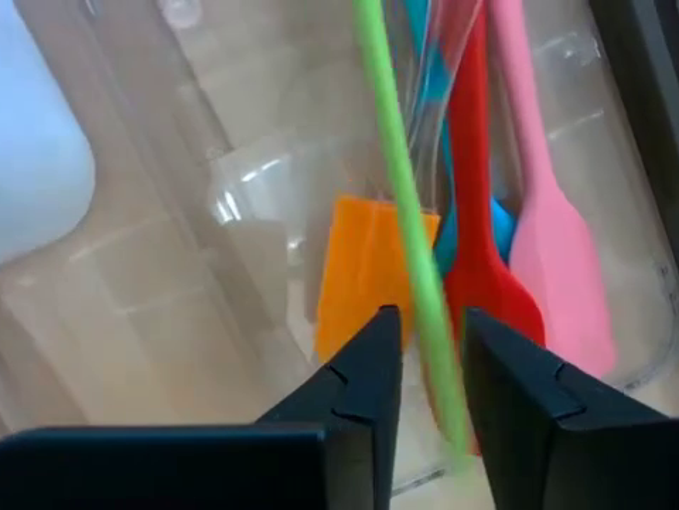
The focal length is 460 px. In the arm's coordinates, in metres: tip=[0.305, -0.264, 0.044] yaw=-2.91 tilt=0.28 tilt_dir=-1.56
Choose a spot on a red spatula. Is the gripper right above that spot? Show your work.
Red spatula: pixel (483, 269)
Where the gripper would land: (425, 307)
Error right in the image ≈ 0.018 m
Error up in the image ≈ 0.010 m
Image right, in the arm's axes = (cos(yaw), sin(yaw)) = (cos(-2.91), sin(-2.91)) = (-0.973, -0.230)
Image up, in the arm's axes = (-sin(yaw), cos(yaw)) = (0.230, -0.973)
Move = error right × image right + error up × image up = 0.018 × (-0.973, -0.230) + 0.010 × (0.230, -0.973) = (-0.015, -0.014) m
New position = tip + move = (0.305, -0.264) + (-0.015, -0.014) = (0.290, -0.278) m
Length of the move = √((-0.015)² + (-0.014)²) = 0.021 m
Lined up (within 0.02 m)? 0.021 ≥ 0.02, so no
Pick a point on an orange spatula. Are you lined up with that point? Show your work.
Orange spatula: pixel (355, 289)
Where the gripper would land: (425, 307)
Error right in the image ≈ -0.021 m
Error up in the image ≈ 0.004 m
Image right, in the arm's axes = (cos(yaw), sin(yaw)) = (cos(-2.91), sin(-2.91)) = (-0.973, -0.230)
Image up, in the arm's axes = (-sin(yaw), cos(yaw)) = (0.230, -0.973)
Move = error right × image right + error up × image up = -0.021 × (-0.973, -0.230) + 0.004 × (0.230, -0.973) = (0.021, 0.001) m
New position = tip + move = (0.305, -0.264) + (0.021, 0.001) = (0.326, -0.263) m
Length of the move = √(0.021² + 0.001²) = 0.021 m
Lined up (within 0.02 m)? 0.021 ≥ 0.02, so no
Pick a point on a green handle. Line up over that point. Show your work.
Green handle: pixel (405, 213)
Where the gripper would land: (425, 307)
Error right in the image ≈ -0.006 m
Error up in the image ≈ 0.027 m
Image right, in the arm's axes = (cos(yaw), sin(yaw)) = (cos(-2.91), sin(-2.91)) = (-0.973, -0.230)
Image up, in the arm's axes = (-sin(yaw), cos(yaw)) = (0.230, -0.973)
Move = error right × image right + error up × image up = -0.006 × (-0.973, -0.230) + 0.027 × (0.230, -0.973) = (0.012, -0.025) m
New position = tip + move = (0.305, -0.264) + (0.012, -0.025) = (0.317, -0.289) m
Length of the move = √(0.012² + (-0.025)²) = 0.028 m
Lined up already (within 0.02 m)? 0.028 ≥ 0.02, so no
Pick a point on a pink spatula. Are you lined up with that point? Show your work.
Pink spatula: pixel (553, 255)
Where the gripper would land: (425, 307)
Error right in the image ≈ 0.043 m
Error up in the image ≈ 0.013 m
Image right, in the arm's axes = (cos(yaw), sin(yaw)) = (cos(-2.91), sin(-2.91)) = (-0.973, -0.230)
Image up, in the arm's axes = (-sin(yaw), cos(yaw)) = (0.230, -0.973)
Move = error right × image right + error up × image up = 0.043 × (-0.973, -0.230) + 0.013 × (0.230, -0.973) = (-0.039, -0.023) m
New position = tip + move = (0.305, -0.264) + (-0.039, -0.023) = (0.266, -0.287) m
Length of the move = √((-0.039)² + (-0.023)²) = 0.045 m
Lined up (within 0.02 m)? 0.045 ≥ 0.02, so no
